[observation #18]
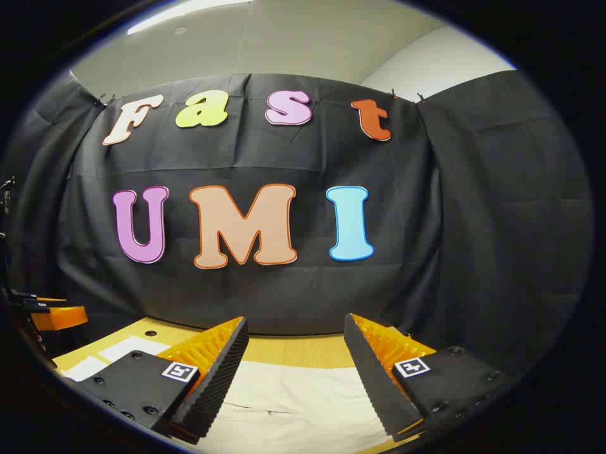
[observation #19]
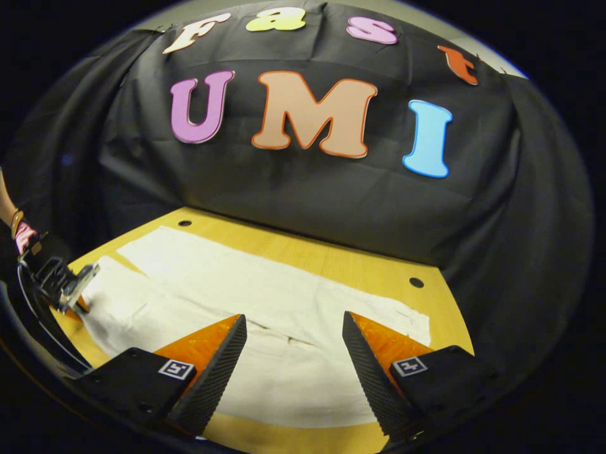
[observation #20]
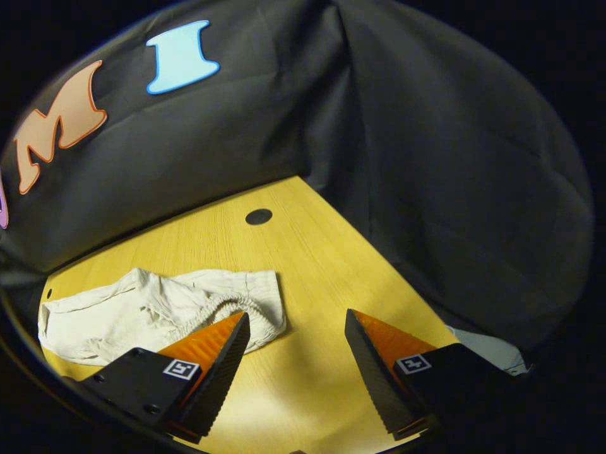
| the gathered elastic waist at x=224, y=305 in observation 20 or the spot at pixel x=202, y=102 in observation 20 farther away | The spot at pixel x=202, y=102 in observation 20. |
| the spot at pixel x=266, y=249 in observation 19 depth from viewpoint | 57.2 cm. |
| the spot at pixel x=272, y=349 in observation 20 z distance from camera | 18.8 cm. |
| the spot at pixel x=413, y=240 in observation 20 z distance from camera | 55.1 cm. |
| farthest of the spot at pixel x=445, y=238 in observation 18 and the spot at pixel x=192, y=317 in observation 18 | The spot at pixel x=445, y=238 in observation 18. |
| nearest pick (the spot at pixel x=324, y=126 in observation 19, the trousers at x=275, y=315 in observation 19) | The trousers at x=275, y=315 in observation 19. |
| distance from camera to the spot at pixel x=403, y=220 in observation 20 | 55.4 cm. |
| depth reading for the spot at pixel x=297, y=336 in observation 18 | 63.5 cm. |
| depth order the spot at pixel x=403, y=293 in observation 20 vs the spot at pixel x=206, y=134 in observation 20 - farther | The spot at pixel x=206, y=134 in observation 20. |
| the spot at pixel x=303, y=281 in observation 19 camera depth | 45.9 cm. |
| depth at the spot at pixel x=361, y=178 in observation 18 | 72.5 cm. |
